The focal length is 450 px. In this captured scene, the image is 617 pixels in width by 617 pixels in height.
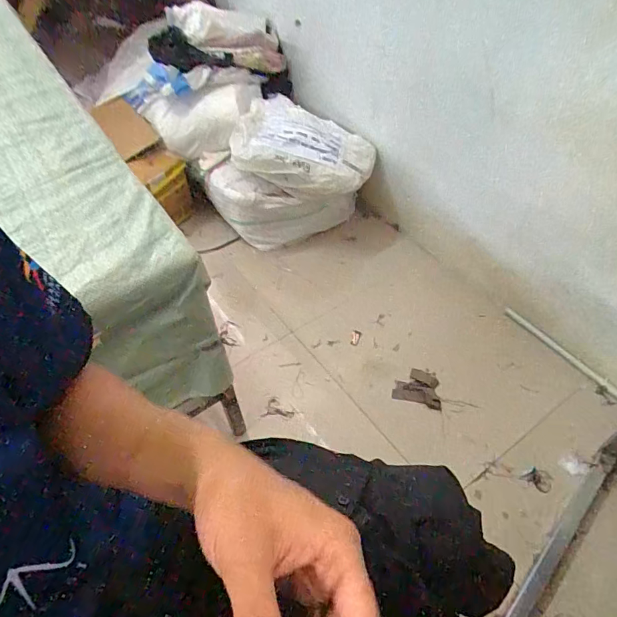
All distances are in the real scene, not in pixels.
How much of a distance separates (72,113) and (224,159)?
63.5 cm

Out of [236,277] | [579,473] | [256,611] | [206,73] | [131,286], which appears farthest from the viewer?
[236,277]

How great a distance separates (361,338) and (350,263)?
10.66 inches

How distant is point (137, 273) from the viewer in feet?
1.97

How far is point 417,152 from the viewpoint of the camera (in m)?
1.29

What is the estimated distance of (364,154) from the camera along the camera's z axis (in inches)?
51.86

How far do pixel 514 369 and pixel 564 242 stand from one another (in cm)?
34.6

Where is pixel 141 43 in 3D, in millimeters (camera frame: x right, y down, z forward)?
(-466, -737, 1252)

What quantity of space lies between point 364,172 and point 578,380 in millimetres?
791

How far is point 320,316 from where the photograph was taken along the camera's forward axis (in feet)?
4.29

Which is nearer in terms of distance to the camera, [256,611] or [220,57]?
[256,611]

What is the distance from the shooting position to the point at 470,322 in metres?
1.29

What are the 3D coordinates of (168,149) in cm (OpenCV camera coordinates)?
(-41.1, -46.6, 132.3)

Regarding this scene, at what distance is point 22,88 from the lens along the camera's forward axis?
671mm

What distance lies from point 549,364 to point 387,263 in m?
0.53

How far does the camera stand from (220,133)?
4.080 feet

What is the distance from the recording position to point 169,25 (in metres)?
1.20

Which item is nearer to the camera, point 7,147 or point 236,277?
point 7,147

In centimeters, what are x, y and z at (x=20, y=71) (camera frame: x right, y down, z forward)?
(-43.3, -35.6, 67.6)

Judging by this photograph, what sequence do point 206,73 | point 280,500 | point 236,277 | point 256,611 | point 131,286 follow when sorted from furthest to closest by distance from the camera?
point 236,277, point 206,73, point 131,286, point 280,500, point 256,611

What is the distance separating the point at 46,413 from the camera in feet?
1.05

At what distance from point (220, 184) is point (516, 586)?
3.913ft

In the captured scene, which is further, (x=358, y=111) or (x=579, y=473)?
(x=358, y=111)
